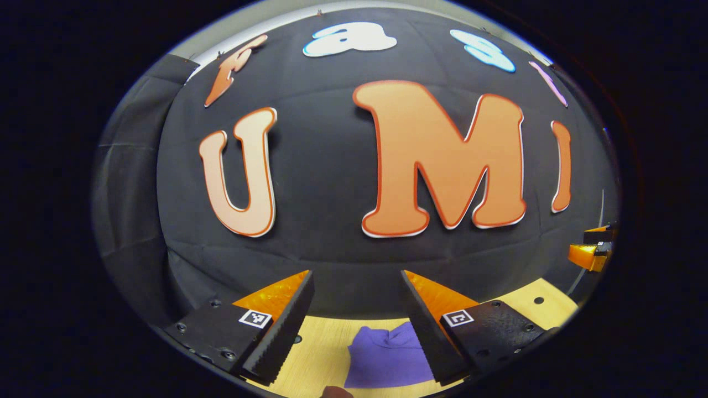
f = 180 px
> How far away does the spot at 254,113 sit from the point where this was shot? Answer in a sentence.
I'd estimate 29.5 cm.
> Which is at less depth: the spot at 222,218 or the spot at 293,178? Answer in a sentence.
Pretty sure it's the spot at 293,178.
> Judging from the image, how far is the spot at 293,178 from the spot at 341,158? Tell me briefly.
About 10.4 cm.
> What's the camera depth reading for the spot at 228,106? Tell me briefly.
Depth: 30.9 cm.
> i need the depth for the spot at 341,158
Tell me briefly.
Somewhere near 30.8 cm.
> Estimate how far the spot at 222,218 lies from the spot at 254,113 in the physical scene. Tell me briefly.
~31.3 cm
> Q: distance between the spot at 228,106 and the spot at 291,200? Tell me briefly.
35.2 cm or so.
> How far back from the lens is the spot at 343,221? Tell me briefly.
33.8 cm.
